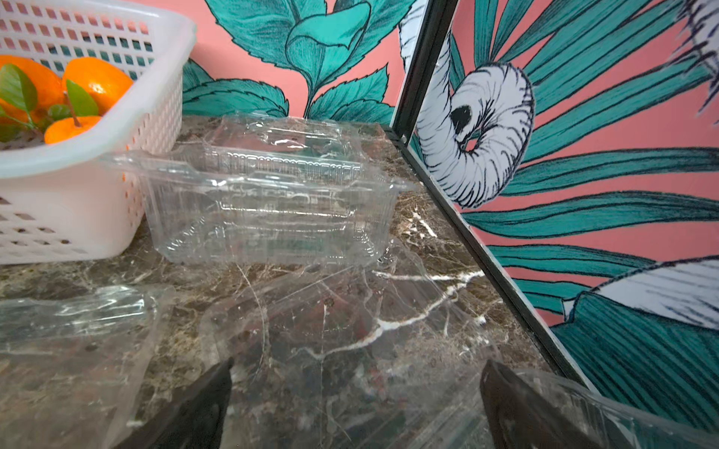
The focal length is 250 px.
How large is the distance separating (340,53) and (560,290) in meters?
0.415

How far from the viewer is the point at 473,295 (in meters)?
0.239

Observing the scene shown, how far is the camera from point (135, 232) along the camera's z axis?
0.211 meters

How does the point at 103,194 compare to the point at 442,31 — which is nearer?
the point at 103,194

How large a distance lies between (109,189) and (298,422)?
176mm

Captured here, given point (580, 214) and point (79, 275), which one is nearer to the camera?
point (79, 275)

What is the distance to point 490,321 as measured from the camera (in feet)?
0.730

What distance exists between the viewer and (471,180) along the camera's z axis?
1.225 feet

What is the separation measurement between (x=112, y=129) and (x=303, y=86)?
0.326 metres

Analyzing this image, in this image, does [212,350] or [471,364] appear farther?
[471,364]

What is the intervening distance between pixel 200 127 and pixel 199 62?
0.088m

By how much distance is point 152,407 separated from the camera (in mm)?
142

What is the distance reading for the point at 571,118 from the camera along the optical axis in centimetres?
24.4

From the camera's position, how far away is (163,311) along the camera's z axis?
0.176 metres

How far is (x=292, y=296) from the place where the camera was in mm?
202

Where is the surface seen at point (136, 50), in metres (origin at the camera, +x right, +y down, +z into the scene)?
(-0.234, -0.179, 0.268)

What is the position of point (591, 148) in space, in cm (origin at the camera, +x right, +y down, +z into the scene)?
(21.8, -7.1, 23.3)
